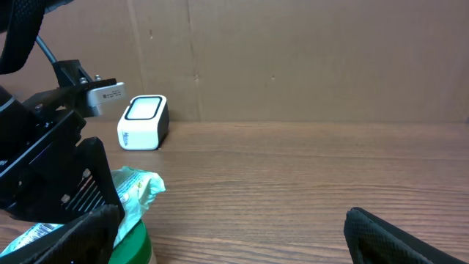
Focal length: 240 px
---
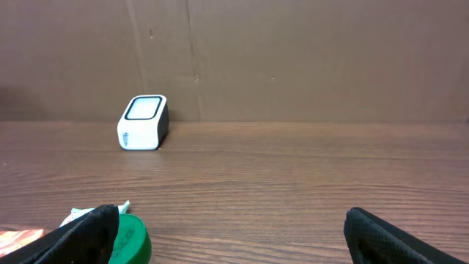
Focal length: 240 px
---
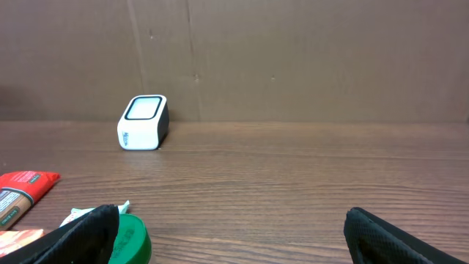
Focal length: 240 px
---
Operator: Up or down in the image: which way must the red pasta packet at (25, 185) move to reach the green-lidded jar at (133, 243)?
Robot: Down.
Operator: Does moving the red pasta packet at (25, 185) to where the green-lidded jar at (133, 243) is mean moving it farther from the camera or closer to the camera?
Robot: Closer.
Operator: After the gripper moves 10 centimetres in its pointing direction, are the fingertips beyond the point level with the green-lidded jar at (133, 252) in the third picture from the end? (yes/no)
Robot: Yes.
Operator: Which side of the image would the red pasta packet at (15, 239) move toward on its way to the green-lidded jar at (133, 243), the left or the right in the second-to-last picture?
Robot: Right.
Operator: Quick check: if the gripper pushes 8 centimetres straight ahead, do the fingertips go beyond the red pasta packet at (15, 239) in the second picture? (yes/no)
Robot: No.
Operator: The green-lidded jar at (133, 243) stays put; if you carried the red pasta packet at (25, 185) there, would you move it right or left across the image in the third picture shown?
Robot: Right.
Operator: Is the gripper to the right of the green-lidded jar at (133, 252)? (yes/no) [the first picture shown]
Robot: Yes.
